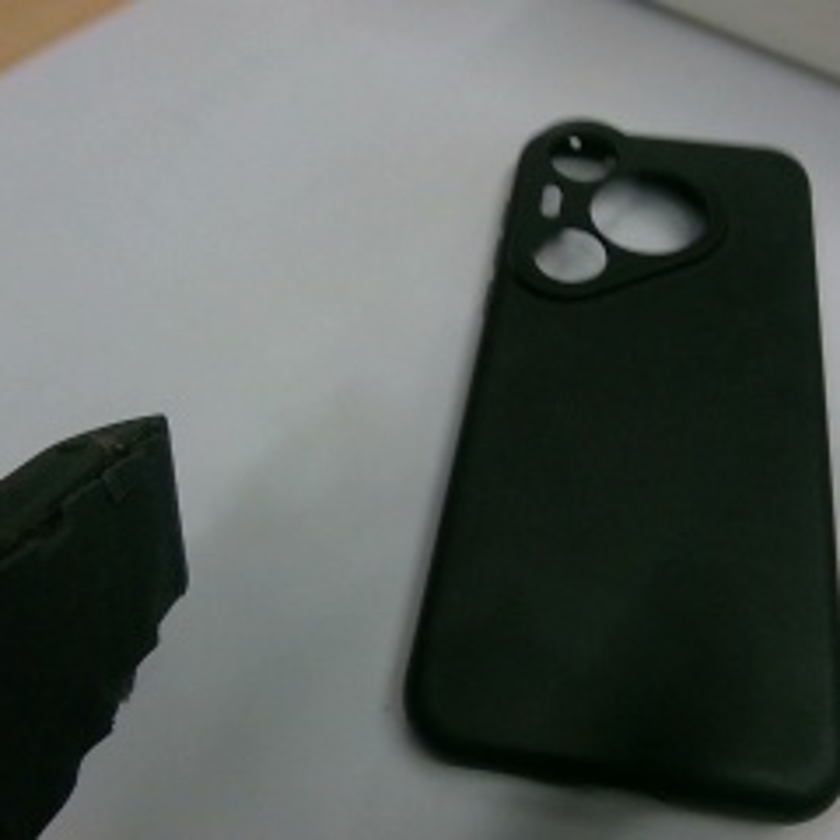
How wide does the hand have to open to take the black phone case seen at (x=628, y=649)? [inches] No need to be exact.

3 in

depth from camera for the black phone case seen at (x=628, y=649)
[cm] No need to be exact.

14 cm

